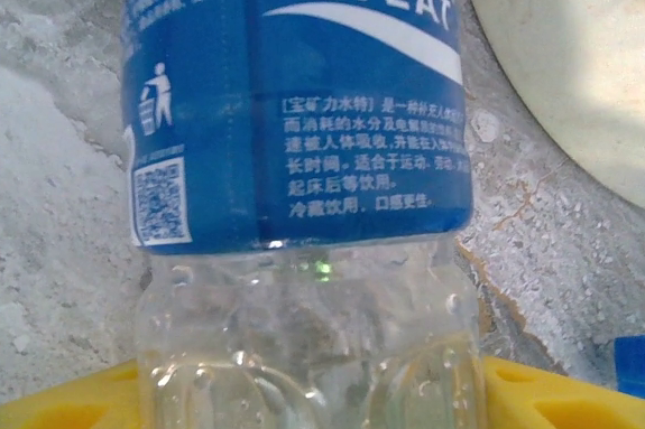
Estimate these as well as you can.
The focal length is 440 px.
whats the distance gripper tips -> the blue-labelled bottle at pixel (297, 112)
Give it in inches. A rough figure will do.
Approx. 2 inches.
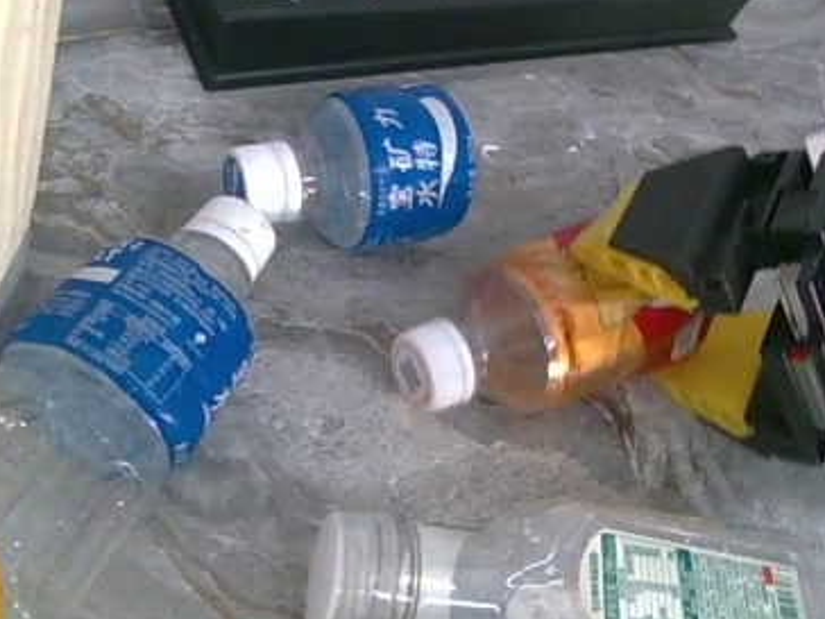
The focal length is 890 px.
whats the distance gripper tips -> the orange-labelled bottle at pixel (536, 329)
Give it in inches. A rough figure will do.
Approx. 9 inches.
